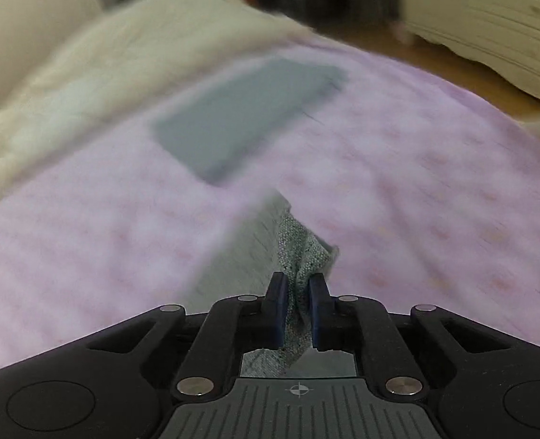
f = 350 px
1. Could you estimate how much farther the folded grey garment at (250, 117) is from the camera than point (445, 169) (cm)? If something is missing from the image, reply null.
17.2 cm.
